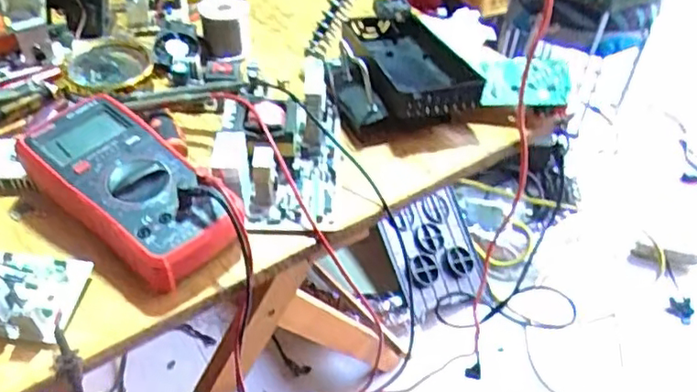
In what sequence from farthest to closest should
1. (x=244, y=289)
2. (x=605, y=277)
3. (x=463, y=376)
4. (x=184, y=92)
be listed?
(x=605, y=277) → (x=463, y=376) → (x=184, y=92) → (x=244, y=289)

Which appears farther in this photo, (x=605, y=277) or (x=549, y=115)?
(x=605, y=277)

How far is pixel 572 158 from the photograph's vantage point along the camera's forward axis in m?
1.356

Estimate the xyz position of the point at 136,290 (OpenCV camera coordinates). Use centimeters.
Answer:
(-15.2, 6.8, 42.5)

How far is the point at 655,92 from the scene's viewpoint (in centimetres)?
154.5

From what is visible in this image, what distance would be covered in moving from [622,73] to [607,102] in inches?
3.27

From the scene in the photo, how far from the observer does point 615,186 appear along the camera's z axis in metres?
1.333

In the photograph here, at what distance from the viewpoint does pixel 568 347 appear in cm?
102.8

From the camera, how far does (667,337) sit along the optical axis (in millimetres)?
1084

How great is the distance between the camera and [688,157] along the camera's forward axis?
4.816 feet

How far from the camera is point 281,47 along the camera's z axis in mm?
721

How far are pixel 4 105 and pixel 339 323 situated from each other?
1.549 feet

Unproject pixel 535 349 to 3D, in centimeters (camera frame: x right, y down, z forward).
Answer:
(30.0, 24.9, 99.5)

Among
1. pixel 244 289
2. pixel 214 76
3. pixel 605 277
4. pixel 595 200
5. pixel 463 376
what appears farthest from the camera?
pixel 595 200

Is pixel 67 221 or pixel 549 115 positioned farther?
pixel 549 115

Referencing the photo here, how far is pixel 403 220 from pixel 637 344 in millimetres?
454

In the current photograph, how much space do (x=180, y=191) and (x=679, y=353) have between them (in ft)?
3.171

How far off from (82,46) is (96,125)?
0.197m

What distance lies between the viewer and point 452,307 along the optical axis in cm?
108.3

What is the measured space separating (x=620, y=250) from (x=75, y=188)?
1047 mm

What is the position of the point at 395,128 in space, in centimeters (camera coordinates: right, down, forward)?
(4.2, -6.1, 57.1)

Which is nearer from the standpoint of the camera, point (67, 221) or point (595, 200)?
point (67, 221)

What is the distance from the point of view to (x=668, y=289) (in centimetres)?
114.2
